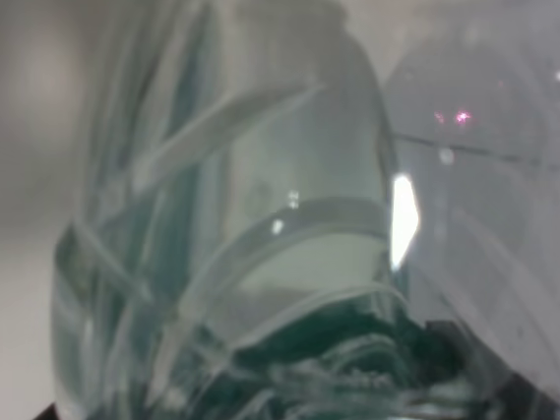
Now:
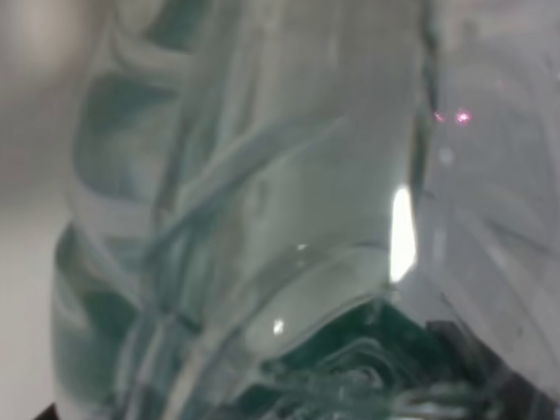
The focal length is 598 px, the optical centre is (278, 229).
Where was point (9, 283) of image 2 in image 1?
[37, 353]
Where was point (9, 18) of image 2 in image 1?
out of view
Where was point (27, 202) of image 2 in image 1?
[32, 276]
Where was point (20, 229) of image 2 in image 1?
[32, 303]
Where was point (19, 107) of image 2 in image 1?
out of view
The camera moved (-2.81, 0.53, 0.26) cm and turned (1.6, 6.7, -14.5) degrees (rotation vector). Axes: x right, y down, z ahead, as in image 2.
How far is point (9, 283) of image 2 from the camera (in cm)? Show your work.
In image 1: (37, 353)
Lens distortion: small
Without the rotation = (37, 353) rotated by (-1.6, -6.7, 14.5) degrees = (-77, 300)
Parallax in x = -77 − 9 = -86 px
Pixels from centre = -77 − 278 = -355 px
Depth = (focal length × move right − pixels from centre × move ahead) / parallax = (598 × (-2.81) − (-355) × 0.26) / (-86) = (-1680.38 − (-92.3)) / (-86) = -1588.08 / (-86) = 18.5 cm
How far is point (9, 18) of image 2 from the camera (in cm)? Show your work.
In image 1: out of view, so can't triangulate
Depth by eye ≈ 16.1 cm
